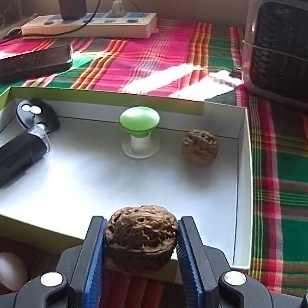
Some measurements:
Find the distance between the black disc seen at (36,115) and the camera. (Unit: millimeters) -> 265 mm
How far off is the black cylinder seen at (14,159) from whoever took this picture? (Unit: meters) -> 0.216 m
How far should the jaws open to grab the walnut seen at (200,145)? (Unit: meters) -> 0.030 m
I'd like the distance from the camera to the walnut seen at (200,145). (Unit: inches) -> 8.6 in
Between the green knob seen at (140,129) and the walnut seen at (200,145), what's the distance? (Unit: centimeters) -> 4.9 cm
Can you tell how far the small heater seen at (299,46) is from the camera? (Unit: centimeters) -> 24.1 cm
